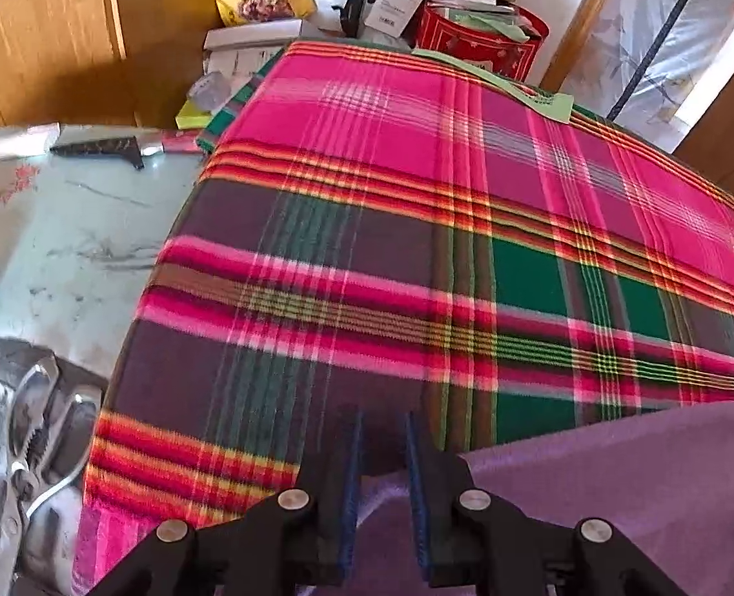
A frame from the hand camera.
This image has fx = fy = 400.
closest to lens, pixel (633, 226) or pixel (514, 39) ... pixel (633, 226)
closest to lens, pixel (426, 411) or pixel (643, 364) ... pixel (426, 411)
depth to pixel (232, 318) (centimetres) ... 13.8
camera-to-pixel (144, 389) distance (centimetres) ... 11.9
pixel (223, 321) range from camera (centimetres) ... 13.7
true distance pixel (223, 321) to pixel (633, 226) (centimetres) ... 23.8
